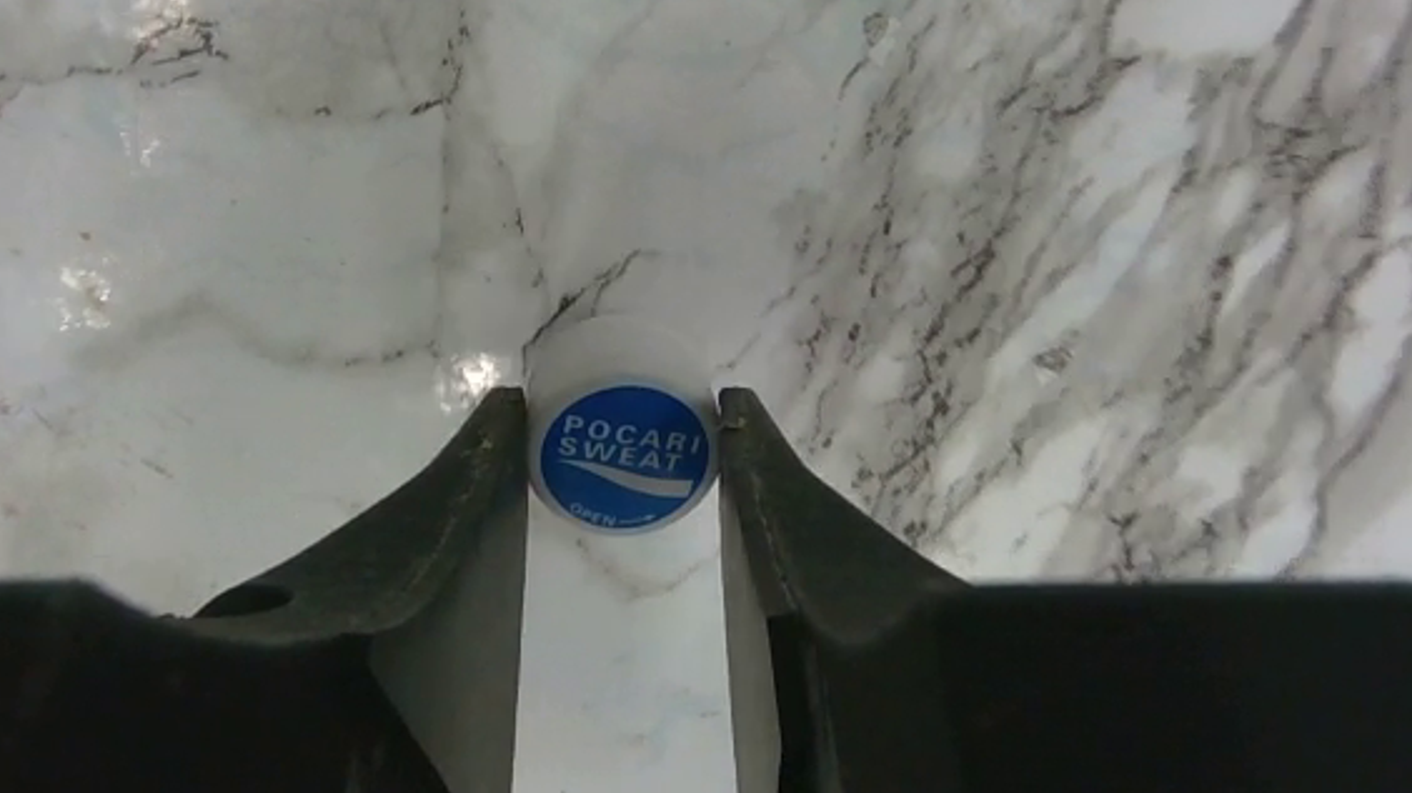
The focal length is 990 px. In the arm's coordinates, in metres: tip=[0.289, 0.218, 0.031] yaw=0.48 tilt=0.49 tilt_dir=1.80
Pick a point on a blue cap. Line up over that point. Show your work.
Blue cap: at (627, 456)
Where the gripper would land: (627, 412)
Offset right in the image ≈ -0.001 m
Offset up in the image ≈ 0.000 m
Image right, in the arm's axes = (cos(yaw), sin(yaw)) = (cos(0.48), sin(0.48)) = (0.887, 0.462)
Image up, in the arm's axes = (-sin(yaw), cos(yaw)) = (-0.462, 0.887)
Move = offset right × image right + offset up × image up = -0.001 × (0.887, 0.462) + 0.000 × (-0.462, 0.887) = (-0.001, 0.000) m
Goal = tip + move = (0.289, 0.218) + (-0.001, 0.000) = (0.288, 0.218) m
Length of the move = √((-0.001)² + 0.000²) = 0.001 m
Lined up before moving (within 0.02 m)? 0.001 < 0.02, so yes
